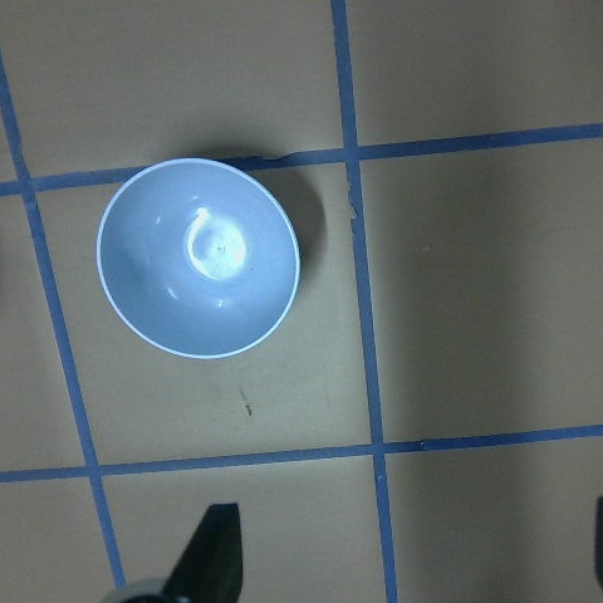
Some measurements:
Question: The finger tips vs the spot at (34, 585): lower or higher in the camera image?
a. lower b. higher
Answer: b

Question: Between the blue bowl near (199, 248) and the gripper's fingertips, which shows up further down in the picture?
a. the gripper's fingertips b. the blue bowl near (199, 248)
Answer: a

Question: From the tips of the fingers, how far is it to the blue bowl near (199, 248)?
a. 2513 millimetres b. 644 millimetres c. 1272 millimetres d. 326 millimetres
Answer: d

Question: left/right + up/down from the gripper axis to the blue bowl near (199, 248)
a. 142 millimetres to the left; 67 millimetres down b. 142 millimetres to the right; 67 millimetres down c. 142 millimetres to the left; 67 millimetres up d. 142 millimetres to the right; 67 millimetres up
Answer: c

